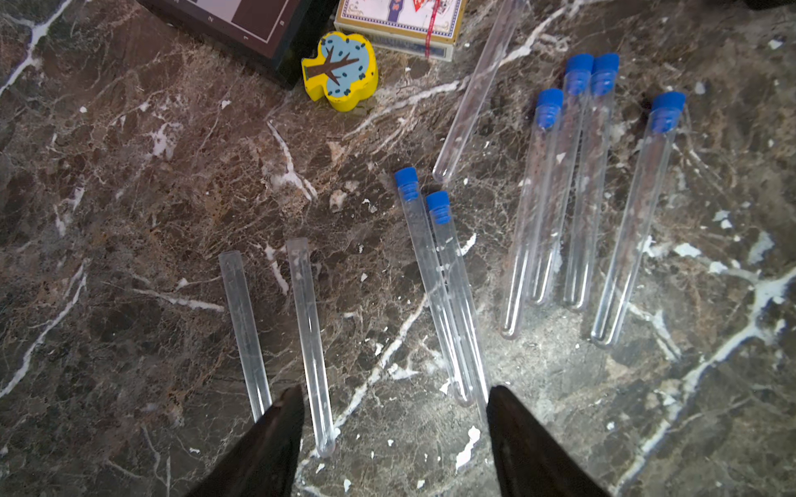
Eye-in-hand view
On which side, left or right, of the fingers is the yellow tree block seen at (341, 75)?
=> Left.
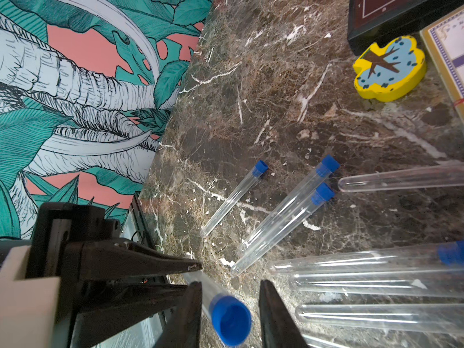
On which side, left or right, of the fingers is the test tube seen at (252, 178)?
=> Right.
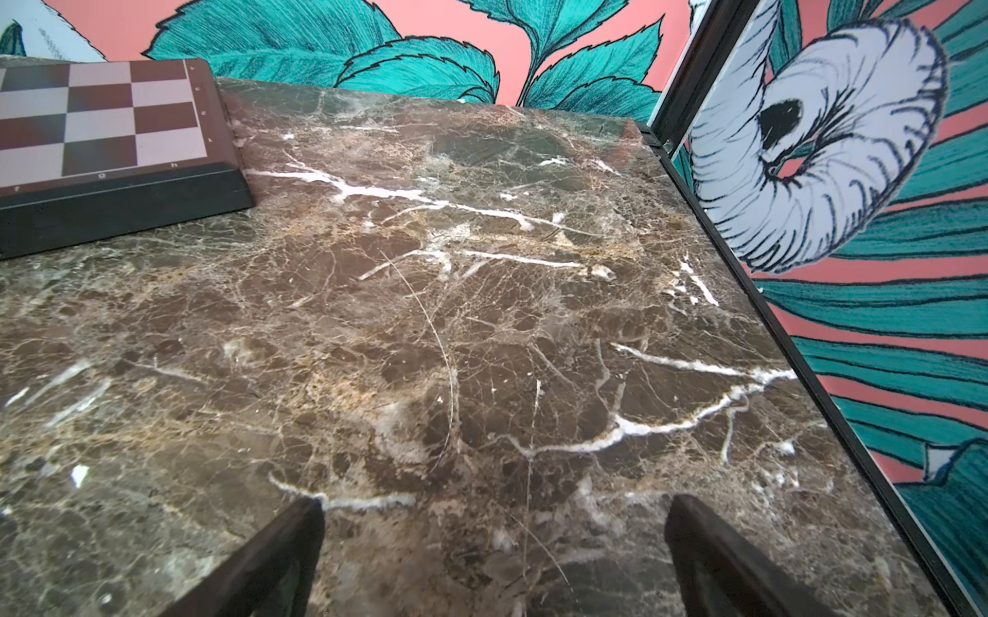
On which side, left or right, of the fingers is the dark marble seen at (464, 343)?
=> Left.
